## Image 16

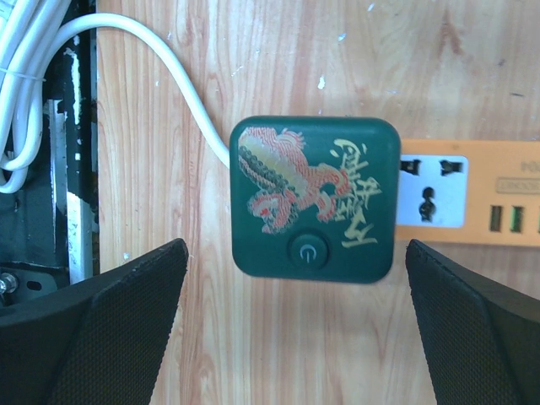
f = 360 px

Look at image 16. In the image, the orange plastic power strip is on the right.
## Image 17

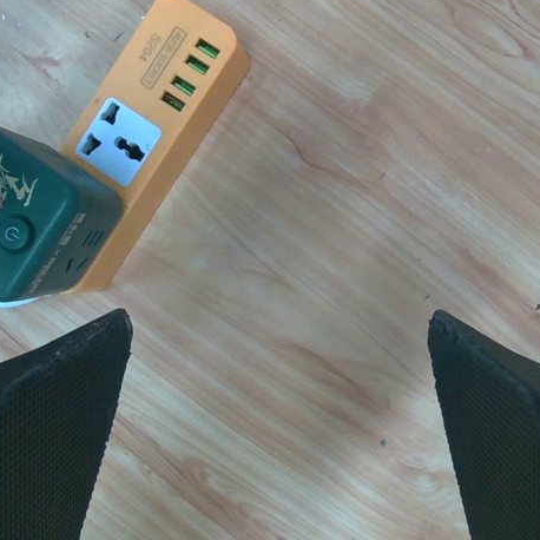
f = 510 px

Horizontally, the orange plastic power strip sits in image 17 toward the left.
